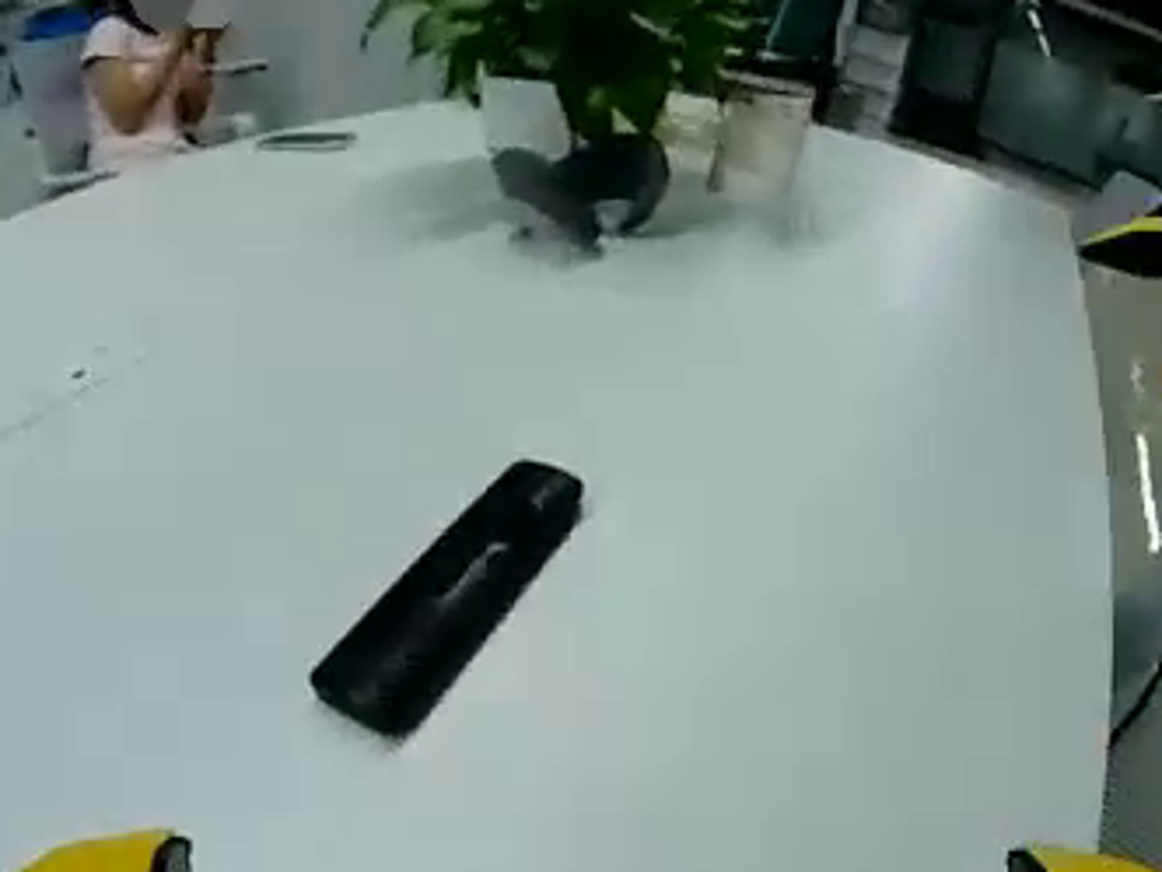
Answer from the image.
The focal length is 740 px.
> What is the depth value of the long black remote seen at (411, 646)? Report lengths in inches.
10.1 in
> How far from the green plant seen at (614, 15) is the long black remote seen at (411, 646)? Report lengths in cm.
57.4 cm
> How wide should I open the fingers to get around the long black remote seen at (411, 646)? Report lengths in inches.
1.6 in
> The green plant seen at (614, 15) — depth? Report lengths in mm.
570 mm
